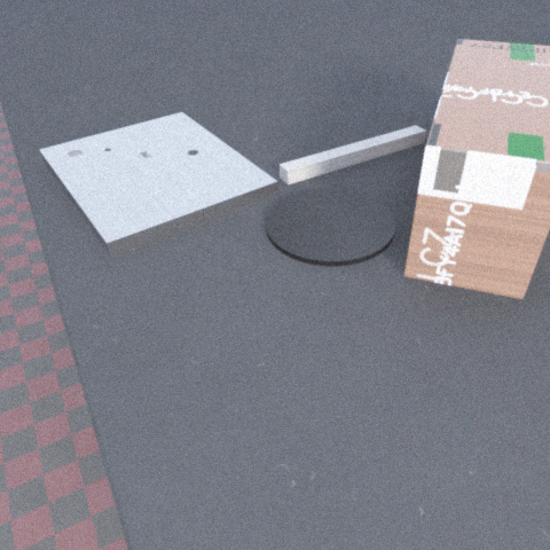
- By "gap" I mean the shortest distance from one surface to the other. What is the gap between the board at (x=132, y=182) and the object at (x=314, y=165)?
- About 15mm
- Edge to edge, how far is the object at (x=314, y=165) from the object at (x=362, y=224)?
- About 20mm
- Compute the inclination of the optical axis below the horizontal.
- About 40 degrees
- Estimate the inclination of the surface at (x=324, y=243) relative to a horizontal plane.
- About 0 degrees
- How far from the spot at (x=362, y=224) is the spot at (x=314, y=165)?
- About 79mm
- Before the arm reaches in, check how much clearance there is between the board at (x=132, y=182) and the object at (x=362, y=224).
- About 11mm
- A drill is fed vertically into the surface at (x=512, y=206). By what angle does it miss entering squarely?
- About 90 degrees
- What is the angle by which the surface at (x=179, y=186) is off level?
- About 0 degrees
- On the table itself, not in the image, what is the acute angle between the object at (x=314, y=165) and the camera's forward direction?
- About 63 degrees
